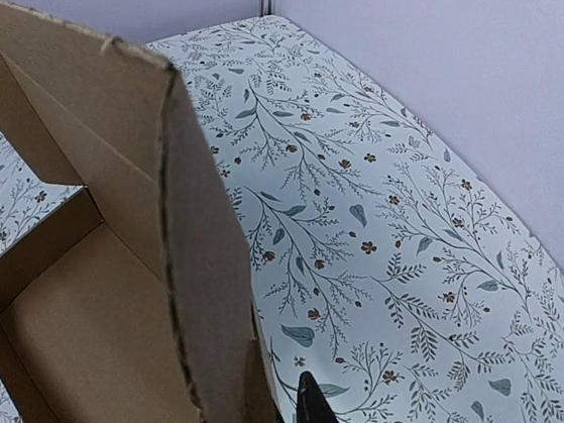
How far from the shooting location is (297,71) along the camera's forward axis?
1.906 ft

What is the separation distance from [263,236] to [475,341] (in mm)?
260

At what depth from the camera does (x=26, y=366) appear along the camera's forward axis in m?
0.255

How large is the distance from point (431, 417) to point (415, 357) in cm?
6.3

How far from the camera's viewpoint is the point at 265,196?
1.336ft

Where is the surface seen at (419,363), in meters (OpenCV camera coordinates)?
(0.135, 0.148, 0.295)

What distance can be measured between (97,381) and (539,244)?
0.555 m

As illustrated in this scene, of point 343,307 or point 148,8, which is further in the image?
point 148,8

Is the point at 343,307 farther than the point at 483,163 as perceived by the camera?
No

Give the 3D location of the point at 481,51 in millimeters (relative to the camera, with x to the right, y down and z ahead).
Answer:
(266, -209, 369)

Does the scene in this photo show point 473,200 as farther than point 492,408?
Yes

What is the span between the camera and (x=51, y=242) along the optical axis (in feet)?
1.018

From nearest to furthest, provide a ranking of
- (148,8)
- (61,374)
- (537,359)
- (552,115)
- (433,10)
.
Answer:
(61,374) < (537,359) < (552,115) < (433,10) < (148,8)

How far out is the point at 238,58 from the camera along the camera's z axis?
0.603 metres

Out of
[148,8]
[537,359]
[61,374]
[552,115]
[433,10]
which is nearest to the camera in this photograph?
[61,374]

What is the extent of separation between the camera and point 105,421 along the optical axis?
9.58 inches

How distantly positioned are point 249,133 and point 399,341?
0.329 metres

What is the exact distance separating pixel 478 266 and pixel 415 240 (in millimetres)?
88

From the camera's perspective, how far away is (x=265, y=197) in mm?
406

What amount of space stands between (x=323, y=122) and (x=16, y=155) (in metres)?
0.491

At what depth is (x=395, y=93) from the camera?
0.552 metres

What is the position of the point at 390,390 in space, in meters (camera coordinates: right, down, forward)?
(0.103, 0.166, 0.280)

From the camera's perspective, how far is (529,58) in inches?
12.27
